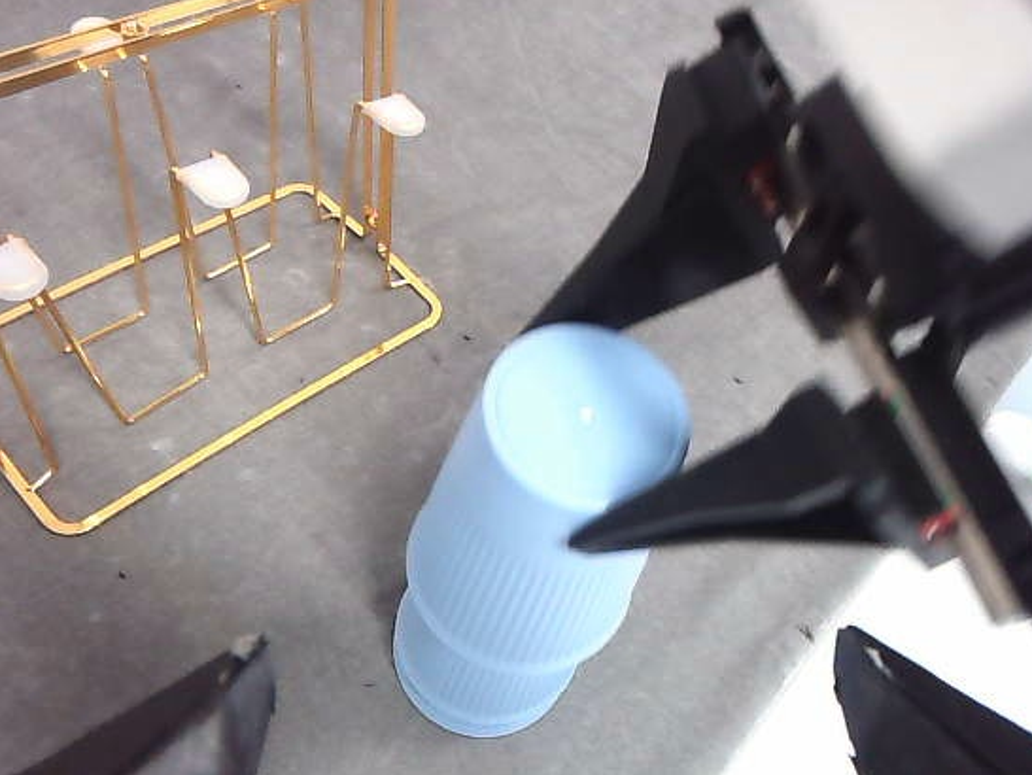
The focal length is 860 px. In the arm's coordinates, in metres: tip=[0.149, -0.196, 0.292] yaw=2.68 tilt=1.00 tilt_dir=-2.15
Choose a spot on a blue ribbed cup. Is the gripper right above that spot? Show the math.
Blue ribbed cup: at (577, 422)
Spot straight below the gripper: below the image
Offset right in the image ≈ 0.016 m
Offset up in the image ≈ 0.092 m
Image right, in the arm's axes = (cos(yaw), sin(yaw)) = (cos(2.68), sin(2.68)) = (-0.895, 0.445)
Image up, in the arm's axes = (-sin(yaw), cos(yaw)) = (-0.445, -0.895)
Move = offset right · image right + offset up · image up = 0.016 · (-0.895, 0.445) + 0.092 · (-0.445, -0.895) = (-0.055, -0.075) m
Goal = tip + move = (0.149, -0.196) + (-0.055, -0.075) = (0.094, -0.271) m
Length of the move = √((-0.055)² + (-0.075)²) = 0.093 m
Lined up (within 0.02 m)? 0.093 ≥ 0.02, so no
